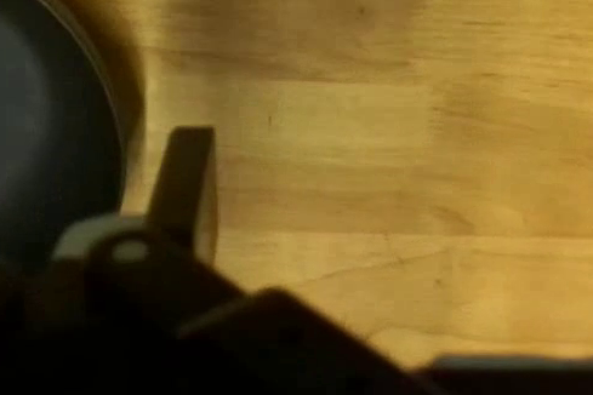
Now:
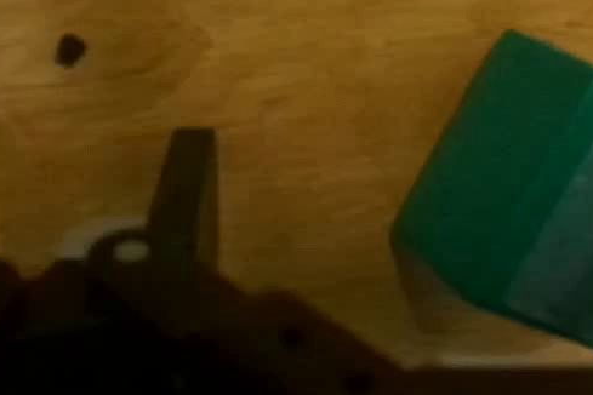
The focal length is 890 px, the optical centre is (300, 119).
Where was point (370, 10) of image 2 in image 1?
out of view
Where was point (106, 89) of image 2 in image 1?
out of view
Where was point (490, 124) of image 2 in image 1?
out of view
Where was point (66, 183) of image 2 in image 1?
out of view
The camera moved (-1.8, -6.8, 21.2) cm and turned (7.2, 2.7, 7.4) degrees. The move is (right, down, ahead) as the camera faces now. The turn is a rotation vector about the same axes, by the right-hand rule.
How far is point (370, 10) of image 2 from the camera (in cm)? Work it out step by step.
Match in image 1: out of view, so can't triangulate
Depth by eye ~ 15.3 cm
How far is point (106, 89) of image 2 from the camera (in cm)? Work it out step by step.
Match in image 1: out of view, so can't triangulate
Depth by eye ~ 15.1 cm
